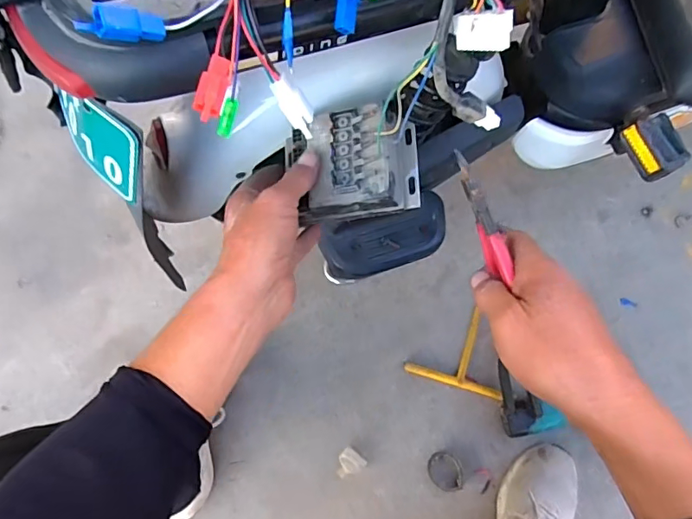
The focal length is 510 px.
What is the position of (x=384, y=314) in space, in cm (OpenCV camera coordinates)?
(6.2, 8.9, 81.6)

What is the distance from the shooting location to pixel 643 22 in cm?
50.5

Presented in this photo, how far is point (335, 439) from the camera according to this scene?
76.5 centimetres

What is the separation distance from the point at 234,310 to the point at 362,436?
0.507m

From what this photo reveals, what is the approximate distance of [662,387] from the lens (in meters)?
0.796

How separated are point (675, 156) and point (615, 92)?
0.090m

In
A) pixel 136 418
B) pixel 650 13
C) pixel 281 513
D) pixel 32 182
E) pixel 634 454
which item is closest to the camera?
pixel 634 454

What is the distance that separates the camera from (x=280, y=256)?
0.346 metres

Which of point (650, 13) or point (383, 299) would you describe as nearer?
point (650, 13)

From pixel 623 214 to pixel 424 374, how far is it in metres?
0.426

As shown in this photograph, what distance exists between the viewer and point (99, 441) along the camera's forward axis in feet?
0.882

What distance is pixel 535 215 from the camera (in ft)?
2.751

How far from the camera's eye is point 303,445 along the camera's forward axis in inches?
30.15

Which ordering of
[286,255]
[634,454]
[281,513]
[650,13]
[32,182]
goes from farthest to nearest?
[32,182], [281,513], [650,13], [286,255], [634,454]

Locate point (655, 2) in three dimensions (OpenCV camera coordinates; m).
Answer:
(0.302, -0.251, 0.493)

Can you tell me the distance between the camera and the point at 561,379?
27.2 cm

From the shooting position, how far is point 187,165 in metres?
0.487

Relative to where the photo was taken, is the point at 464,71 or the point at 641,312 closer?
the point at 464,71

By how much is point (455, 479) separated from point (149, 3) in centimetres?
70.5

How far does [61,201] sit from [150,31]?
67.7cm

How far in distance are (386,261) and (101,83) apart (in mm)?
378

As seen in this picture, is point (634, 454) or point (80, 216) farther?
point (80, 216)

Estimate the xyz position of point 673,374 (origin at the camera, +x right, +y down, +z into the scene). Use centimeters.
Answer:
(51.7, 18.2, 79.8)
